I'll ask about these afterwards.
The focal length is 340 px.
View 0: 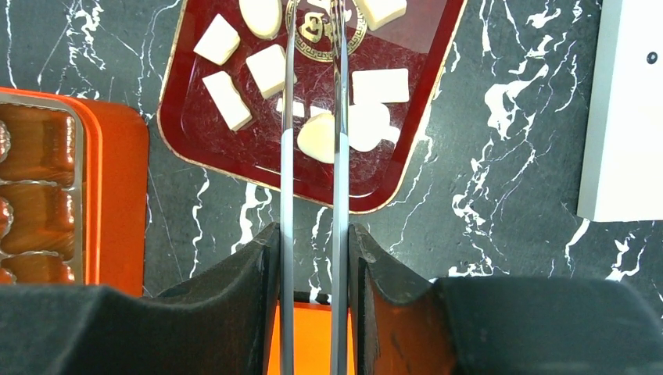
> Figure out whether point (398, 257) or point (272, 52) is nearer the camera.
Point (272, 52).
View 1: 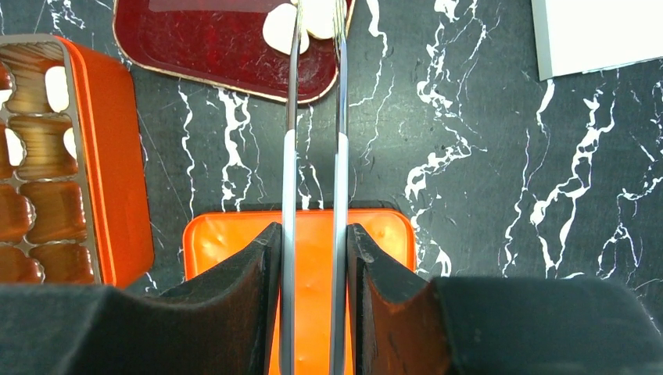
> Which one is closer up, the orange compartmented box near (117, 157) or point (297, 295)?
The orange compartmented box near (117, 157).
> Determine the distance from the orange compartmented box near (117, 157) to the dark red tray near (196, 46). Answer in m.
0.102 m.
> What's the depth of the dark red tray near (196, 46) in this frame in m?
0.262 m.
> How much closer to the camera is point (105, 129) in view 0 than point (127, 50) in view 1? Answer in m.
0.054 m.
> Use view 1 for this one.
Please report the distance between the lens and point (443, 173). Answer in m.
0.277 m.
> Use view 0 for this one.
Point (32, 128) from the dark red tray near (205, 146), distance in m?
0.095 m.
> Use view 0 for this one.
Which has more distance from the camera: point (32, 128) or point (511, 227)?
Point (511, 227).
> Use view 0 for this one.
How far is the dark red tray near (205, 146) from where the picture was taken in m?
0.240 m.
